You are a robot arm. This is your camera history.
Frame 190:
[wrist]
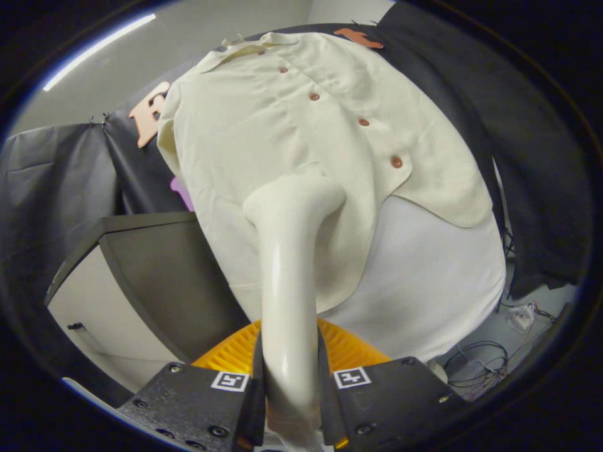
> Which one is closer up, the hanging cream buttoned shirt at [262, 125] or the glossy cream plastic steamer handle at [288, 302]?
The glossy cream plastic steamer handle.
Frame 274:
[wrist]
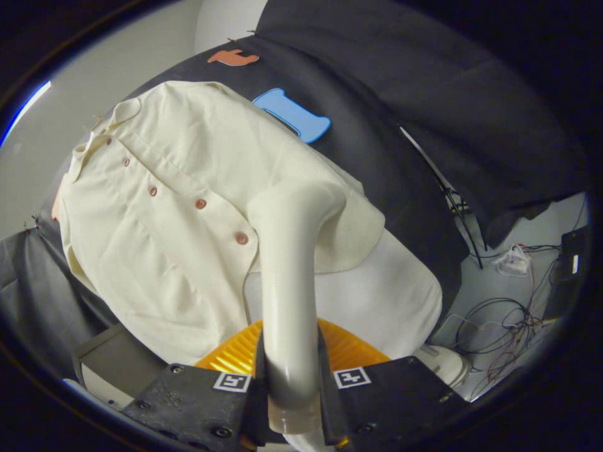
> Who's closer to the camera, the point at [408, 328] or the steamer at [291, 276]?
The steamer at [291, 276].
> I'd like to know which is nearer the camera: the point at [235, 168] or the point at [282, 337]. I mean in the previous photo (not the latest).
The point at [282, 337].
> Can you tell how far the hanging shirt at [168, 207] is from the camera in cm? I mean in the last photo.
21.6 cm.
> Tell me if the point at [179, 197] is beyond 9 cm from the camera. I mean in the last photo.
Yes.
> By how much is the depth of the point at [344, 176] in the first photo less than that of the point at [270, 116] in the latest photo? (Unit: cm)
3.6 cm.
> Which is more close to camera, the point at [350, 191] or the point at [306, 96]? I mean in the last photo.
The point at [350, 191].
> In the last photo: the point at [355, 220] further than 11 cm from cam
Yes.
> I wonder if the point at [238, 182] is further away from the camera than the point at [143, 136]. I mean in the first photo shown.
No.
